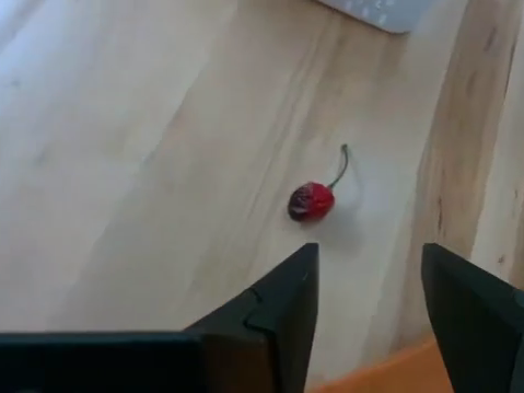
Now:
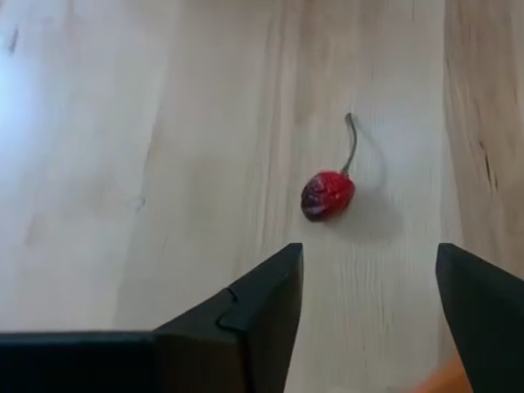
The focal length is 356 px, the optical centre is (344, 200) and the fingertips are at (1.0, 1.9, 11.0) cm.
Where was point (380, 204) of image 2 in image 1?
[350, 222]
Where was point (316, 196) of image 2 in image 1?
[303, 200]
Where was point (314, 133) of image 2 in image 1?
[312, 151]
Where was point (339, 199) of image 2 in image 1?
[321, 208]
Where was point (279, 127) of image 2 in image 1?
[286, 137]
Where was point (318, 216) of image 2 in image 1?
[300, 216]
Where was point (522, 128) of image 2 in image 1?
[473, 200]
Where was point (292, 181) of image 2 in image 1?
[284, 183]
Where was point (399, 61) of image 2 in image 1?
[395, 119]
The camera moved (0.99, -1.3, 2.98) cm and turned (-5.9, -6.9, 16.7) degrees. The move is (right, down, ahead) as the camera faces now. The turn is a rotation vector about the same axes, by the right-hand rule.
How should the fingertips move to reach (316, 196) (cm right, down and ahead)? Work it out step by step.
Same point in image 1: (303, 200)
Lens distortion: small
With the camera's turn undone = (303, 200) rotated by (5.9, 6.9, -16.7) degrees = (342, 169)
Disparity in y = 169 − 196 = -27 px
Pixels from centre = 169 − 200 = -31 px
Depth = (focal length × move down − pixels from centre × move ahead) ÷ disparity = (356 × (-1.3) − (-31) × 2.98) ÷ (-27) = (-462.8 − (-92.38)) ÷ (-27) = -370.42 ÷ (-27) = 13.7 cm
Right of the camera = (x − centre x) × depth ÷ focal length = (316 − 344) × 13.7 ÷ 356 = -1.1 cm
Down from the camera = (y − centre y) × depth ÷ focal length = (196 − 200) × 13.7 ÷ 356 = -0.2 cm
From the fingertips = (right, down, depth) − fingertips = (-1.1, -0.2, 13.7) − (1.0, 1.9, 11.0) = (-2.1, -2.1, 2.7) cm
If I closed now, would that point be between the fingertips? no
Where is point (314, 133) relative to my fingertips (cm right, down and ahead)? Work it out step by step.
Same point in image 1: (312, 151)
Lens distortion: small
With the camera's turn undone = (312, 151) rotated by (5.9, 6.9, -16.7) degrees = (336, 119)
Disparity in x = 336 − 314 = 22 px
Pixels from centre = 336 − 344 = -8 px
Depth = (focal length × move right − pixels from centre × move ahead) ÷ disparity = (356 × 0.99 − (-8) × 2.98) ÷ 22 = (352.44 − (-23.84)) ÷ 22 = 376.28 ÷ 22 = 17.1 cm
Right of the camera = (x − centre x) × depth ÷ focal length = (314 − 344) × 17.1 ÷ 356 = -1.4 cm
Down from the camera = (y − centre y) × depth ÷ focal length = (133 − 200) × 17.1 ÷ 356 = -3.2 cm
From the fingertips = (right, down, depth) − fingertips = (-1.4, -3.2, 17.1) − (1.0, 1.9, 11.0) = (-2.4, -5.1, 6.1) cm
If I closed now, would that point be between the fingertips? no
